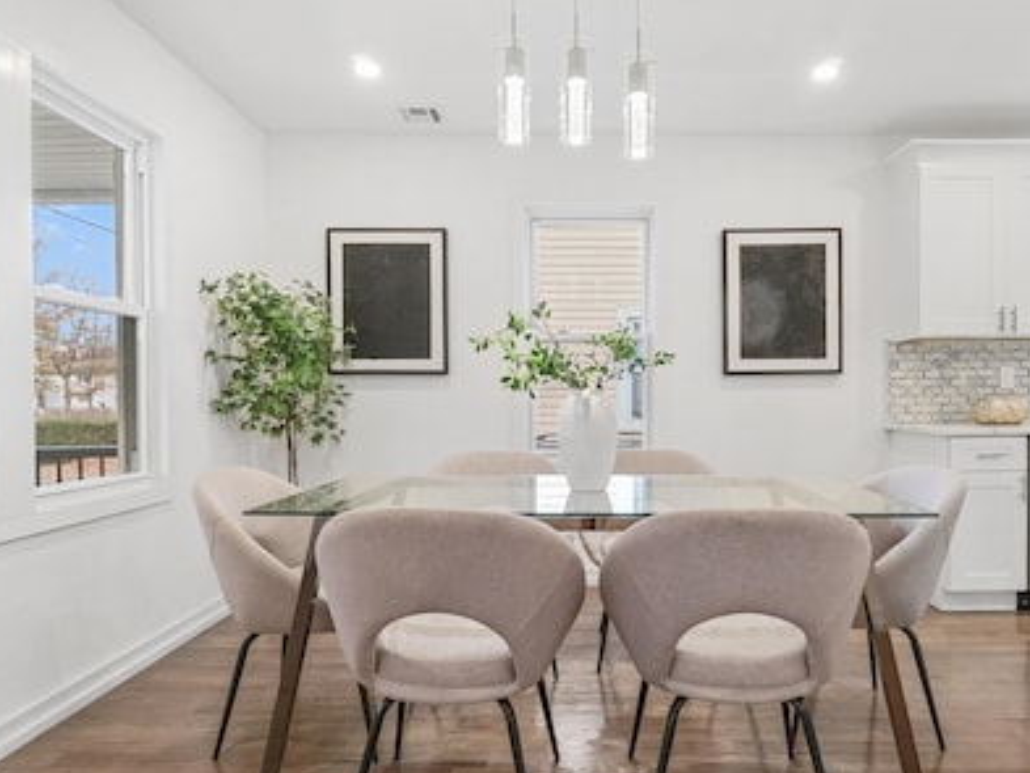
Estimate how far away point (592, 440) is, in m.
2.779
